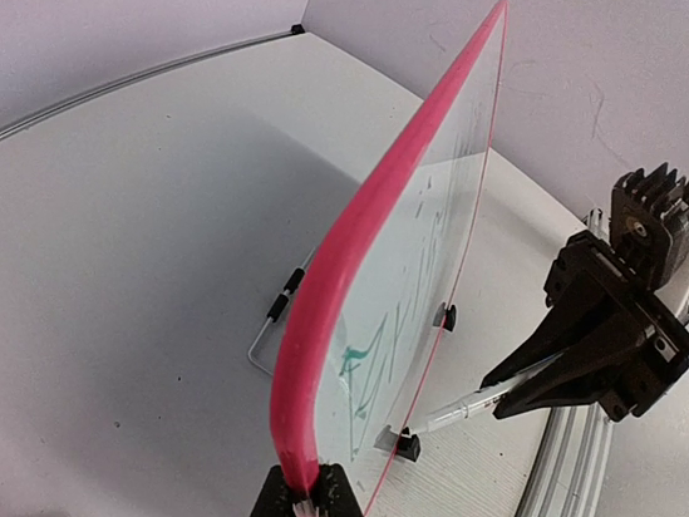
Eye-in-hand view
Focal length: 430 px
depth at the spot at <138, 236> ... 38.8 centimetres.
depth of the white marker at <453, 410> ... 18.3 centimetres.
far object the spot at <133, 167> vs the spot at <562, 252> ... The spot at <133, 167>.
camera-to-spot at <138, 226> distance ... 39.5 centimetres.
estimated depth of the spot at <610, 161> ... 69.8 centimetres.
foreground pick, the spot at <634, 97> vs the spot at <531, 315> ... The spot at <531, 315>.
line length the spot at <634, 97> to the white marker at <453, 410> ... 73.6 centimetres.
